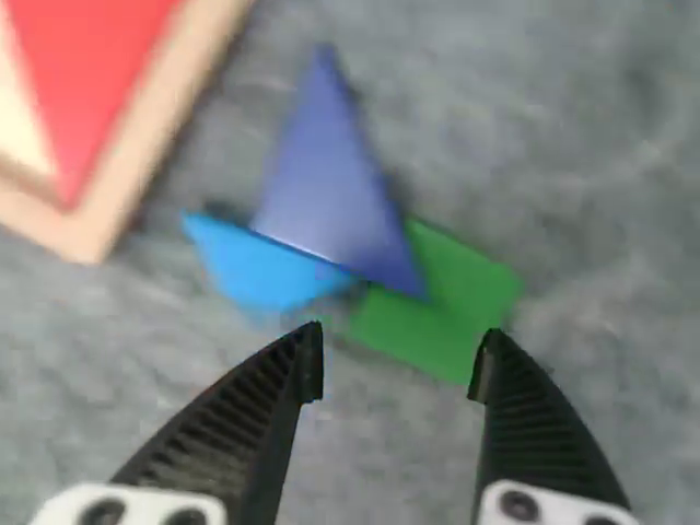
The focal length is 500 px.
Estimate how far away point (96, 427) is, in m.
0.14
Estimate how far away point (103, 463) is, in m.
0.15
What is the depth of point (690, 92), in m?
0.13
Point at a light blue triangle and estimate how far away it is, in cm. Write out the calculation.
Location: (260, 273)
Edge pixels: (245, 306), (272, 240)
Apparent span = sqrt((272 - 245)**2 + (306 - 240)**2) = 71 px
True span ~ 1.9 cm
Depth = focal length * true span / apparent span = 500 * 1.9 / 71 = 13.4 cm
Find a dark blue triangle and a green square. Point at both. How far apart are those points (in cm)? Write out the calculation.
Dark blue triangle: pixel (326, 207), depth ~ 12.3 cm
Green square: pixel (433, 334), depth ~ 13.3 cm
Difference across the image ~ 4.3 cm
Depth difference = 13.3 - 12.3 = 1.0 cm
Distance = sqrt(difference across the image**2 + depth difference**2) = sqrt(4.3**2 + 1.0**2) = 4.4 cm
